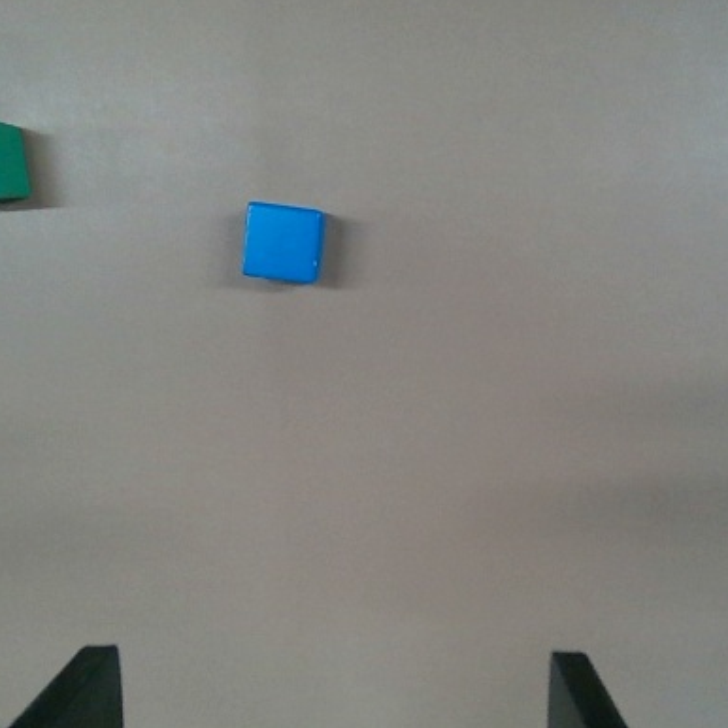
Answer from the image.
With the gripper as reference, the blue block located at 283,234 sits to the left.
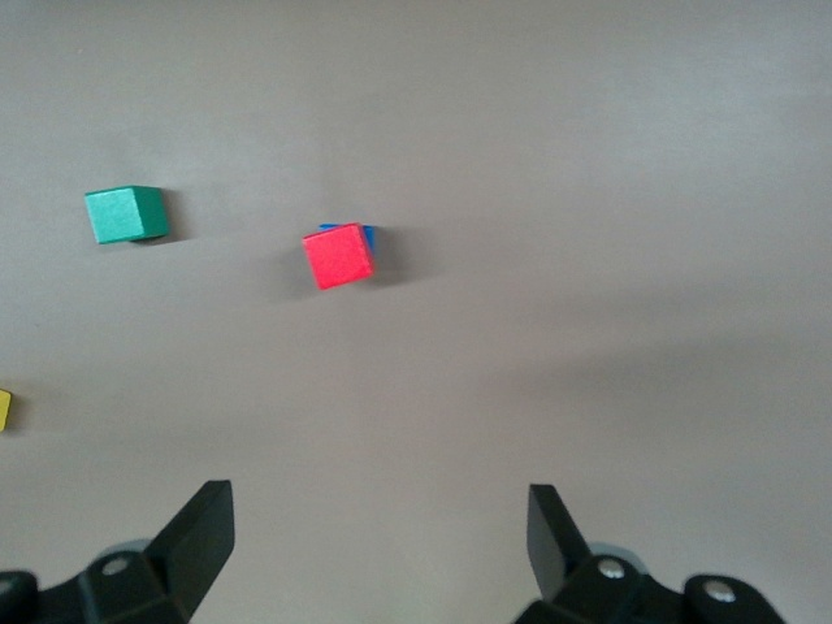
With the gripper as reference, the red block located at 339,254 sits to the left.
